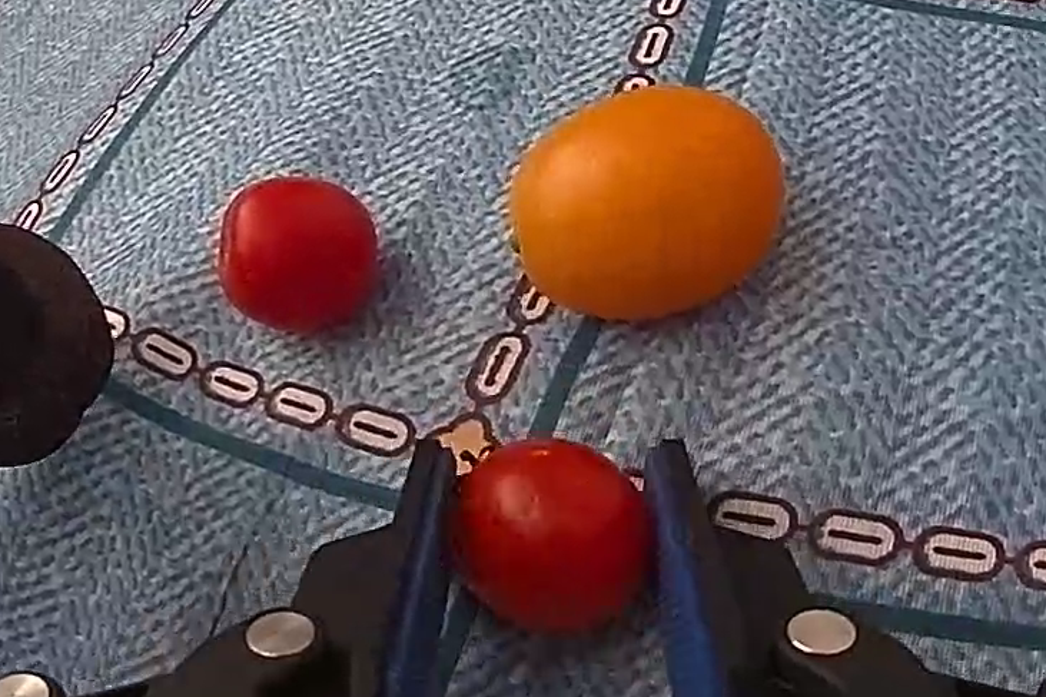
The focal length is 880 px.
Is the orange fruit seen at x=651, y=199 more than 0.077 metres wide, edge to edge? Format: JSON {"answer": false}
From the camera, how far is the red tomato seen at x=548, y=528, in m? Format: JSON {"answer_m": 0.106}
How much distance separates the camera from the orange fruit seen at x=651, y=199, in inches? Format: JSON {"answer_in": 5.0}
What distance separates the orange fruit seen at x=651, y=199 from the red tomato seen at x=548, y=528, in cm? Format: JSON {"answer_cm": 4.9}
